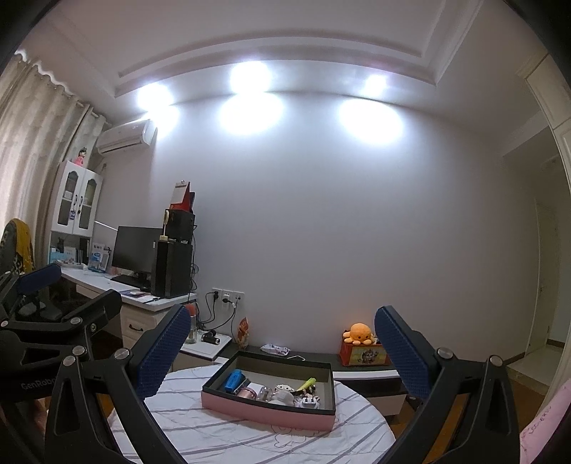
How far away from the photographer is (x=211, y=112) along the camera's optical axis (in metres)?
1.72

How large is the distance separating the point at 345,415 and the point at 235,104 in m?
2.21

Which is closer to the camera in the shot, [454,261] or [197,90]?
[454,261]

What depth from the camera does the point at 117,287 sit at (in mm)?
1221

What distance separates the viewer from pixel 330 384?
0.47 m

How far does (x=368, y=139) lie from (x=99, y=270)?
2719mm

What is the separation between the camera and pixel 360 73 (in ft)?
4.31

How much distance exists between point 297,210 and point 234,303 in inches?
31.51

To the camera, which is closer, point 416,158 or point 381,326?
point 381,326

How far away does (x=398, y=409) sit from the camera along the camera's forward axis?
0.97 metres

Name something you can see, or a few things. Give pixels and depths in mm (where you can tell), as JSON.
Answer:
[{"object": "pink tray", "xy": [266, 410], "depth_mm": 342}, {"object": "blue cylinder", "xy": [234, 380], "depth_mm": 452}, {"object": "yellow-green marker", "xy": [306, 384], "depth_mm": 472}, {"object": "round counter", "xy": [221, 439]}, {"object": "red box", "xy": [364, 355], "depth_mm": 1209}, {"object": "monitor", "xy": [137, 250], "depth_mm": 1468}]

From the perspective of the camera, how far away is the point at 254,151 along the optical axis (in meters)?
1.63

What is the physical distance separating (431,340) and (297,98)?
93.30 inches

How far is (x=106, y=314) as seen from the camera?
0.328ft

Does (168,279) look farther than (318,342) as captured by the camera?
No

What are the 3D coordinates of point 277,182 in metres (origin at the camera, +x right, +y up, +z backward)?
(-0.031, 0.456, -1.584)

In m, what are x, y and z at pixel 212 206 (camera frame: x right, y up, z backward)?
(-0.522, 0.295, -1.612)

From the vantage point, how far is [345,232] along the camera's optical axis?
150.9 cm
